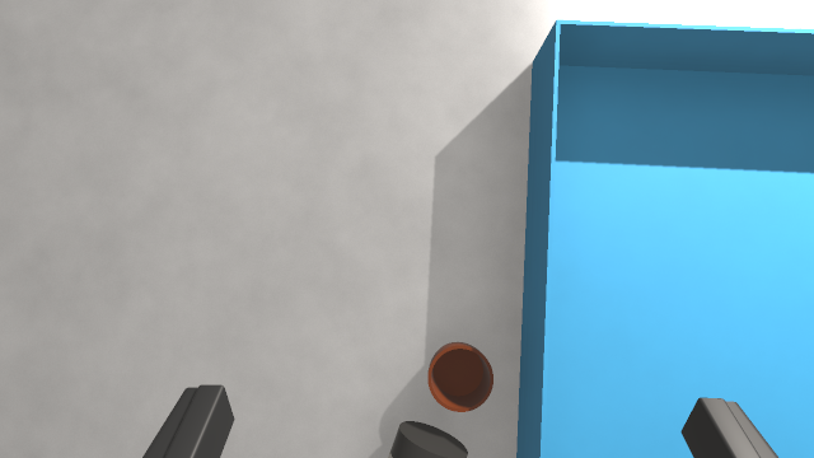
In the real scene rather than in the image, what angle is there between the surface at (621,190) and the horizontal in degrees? 0
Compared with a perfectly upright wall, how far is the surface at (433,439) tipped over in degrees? 0
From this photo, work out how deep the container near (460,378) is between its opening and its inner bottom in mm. 20
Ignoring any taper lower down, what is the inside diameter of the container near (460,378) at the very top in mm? 34
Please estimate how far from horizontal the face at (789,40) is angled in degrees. 90
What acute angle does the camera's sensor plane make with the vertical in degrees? 86
